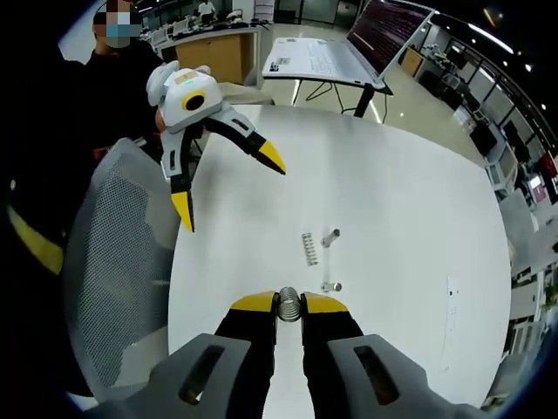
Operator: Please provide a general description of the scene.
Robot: A gripper at the bottom of the view holds a coiled metal part above a pale table, on which a spring and small metal pieces are lying. Another gripper is seen at the upper left, near a person in dark clothing and a grey mesh chair. The background shows an office-like room with desks, chairs and a screen.
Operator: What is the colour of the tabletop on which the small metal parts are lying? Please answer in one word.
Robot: White
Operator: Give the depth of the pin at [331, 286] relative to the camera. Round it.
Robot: 23 cm
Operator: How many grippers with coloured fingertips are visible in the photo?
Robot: There are two grippers with coloured fingertips visible.
